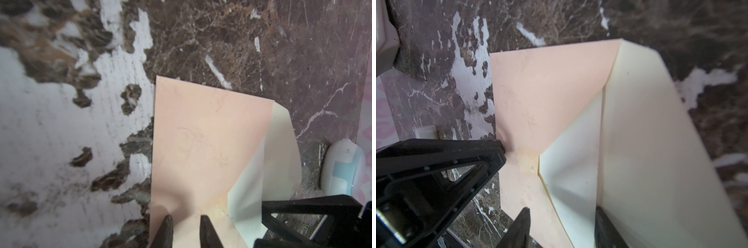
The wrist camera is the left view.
Measure the sideways offset of the white-and-blue dispenser located at (341, 166) from the jaws. In centimetres, please.
25.3 to the right
What is the depth value of the white-and-blue dispenser located at (341, 166) in centimetres? Just the number.
24.4
